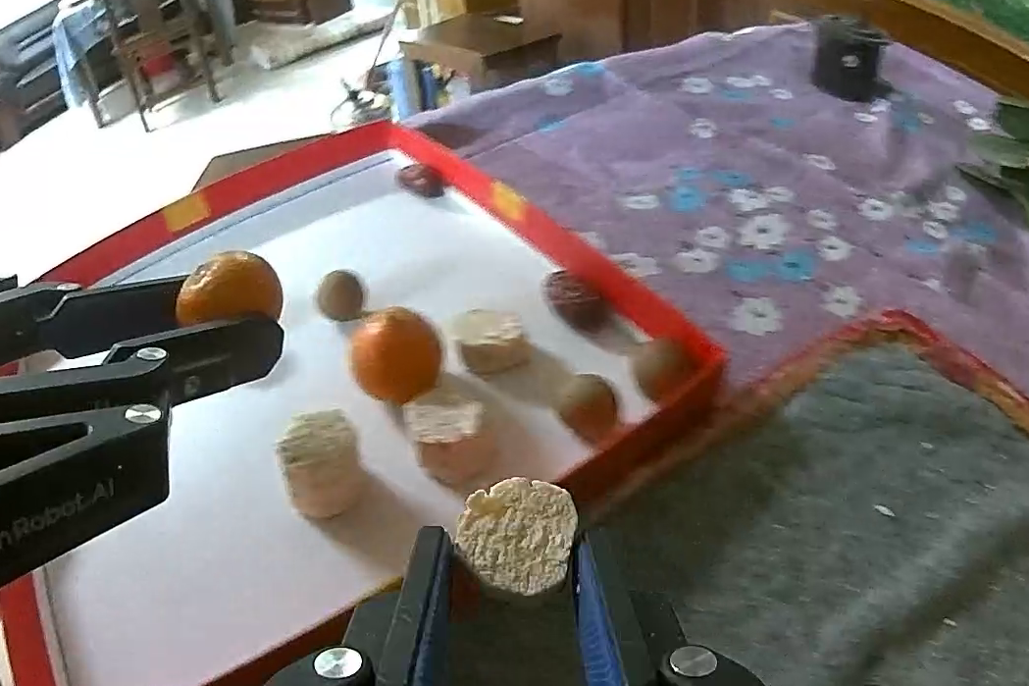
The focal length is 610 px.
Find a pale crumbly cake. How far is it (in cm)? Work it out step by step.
Position in the image: (516, 538)
Edges: (500, 594), (528, 479)
Size in pixels = √((528 - 500)² + (594 - 479)²) = 118 px
Physical size ≈ 2.4 cm
Depth = focal length · physical size / size in pixels = 610 · 2.4 / 118 = 12.4 cm
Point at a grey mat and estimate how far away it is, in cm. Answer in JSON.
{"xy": [888, 532], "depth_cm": 17.4}
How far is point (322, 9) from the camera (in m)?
2.980
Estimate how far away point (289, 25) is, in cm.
311.3
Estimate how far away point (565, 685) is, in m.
0.154
